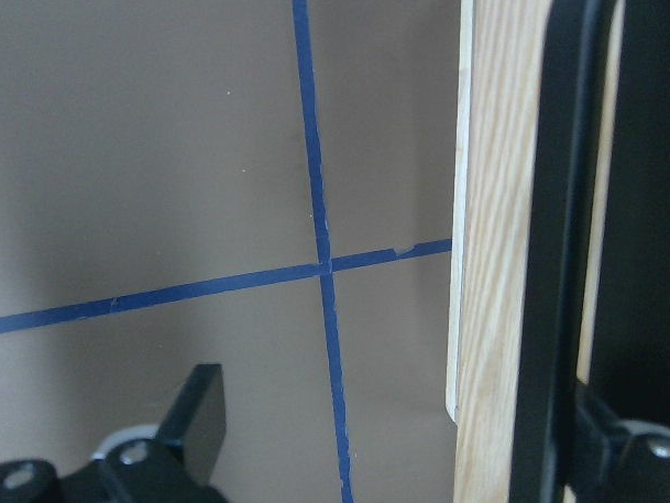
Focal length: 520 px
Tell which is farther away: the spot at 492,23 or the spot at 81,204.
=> the spot at 81,204
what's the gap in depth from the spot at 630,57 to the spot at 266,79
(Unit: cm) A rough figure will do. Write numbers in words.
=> twenty centimetres
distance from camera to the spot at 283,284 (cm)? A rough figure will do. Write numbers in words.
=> thirty-six centimetres
